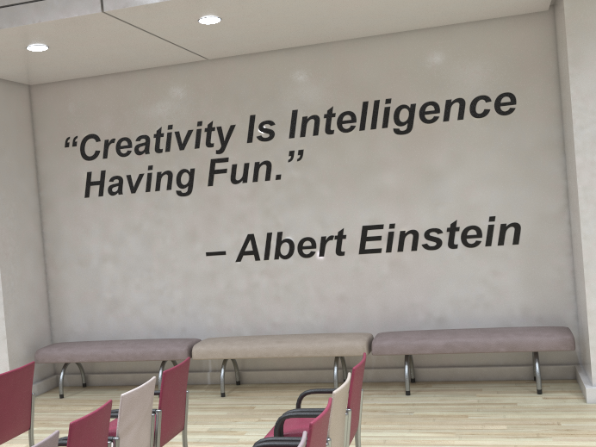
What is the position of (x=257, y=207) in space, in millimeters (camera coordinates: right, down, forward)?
(-438, -175, 8142)

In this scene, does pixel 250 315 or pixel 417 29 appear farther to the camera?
pixel 250 315

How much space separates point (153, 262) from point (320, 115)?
2467 mm

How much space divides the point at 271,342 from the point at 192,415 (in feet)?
3.55

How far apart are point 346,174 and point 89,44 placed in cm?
284

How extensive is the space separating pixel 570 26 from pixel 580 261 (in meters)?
2.02

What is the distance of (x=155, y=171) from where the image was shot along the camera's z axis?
840 centimetres

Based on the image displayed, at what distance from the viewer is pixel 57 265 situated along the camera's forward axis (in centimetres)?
876

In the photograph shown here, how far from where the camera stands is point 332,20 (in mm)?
6876

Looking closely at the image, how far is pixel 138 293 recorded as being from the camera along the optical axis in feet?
28.0

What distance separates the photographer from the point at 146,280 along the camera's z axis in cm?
850

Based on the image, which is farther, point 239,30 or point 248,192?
point 248,192

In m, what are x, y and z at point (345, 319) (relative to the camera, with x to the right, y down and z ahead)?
(0.49, 0.99, 7.96)

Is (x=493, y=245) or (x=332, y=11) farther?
(x=493, y=245)

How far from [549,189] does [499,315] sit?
1.31 meters

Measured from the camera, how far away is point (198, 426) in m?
6.70

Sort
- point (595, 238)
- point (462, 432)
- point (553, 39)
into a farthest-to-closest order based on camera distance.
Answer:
point (553, 39) > point (595, 238) > point (462, 432)

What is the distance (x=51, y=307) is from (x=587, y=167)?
5.95m

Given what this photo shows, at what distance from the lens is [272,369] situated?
818 cm

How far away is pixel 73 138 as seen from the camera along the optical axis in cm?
864

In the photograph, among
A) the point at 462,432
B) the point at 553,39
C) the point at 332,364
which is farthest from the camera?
the point at 332,364

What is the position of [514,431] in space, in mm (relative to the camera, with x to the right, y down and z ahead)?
(1666, 1599, 5971)

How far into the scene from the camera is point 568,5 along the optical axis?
6513 mm
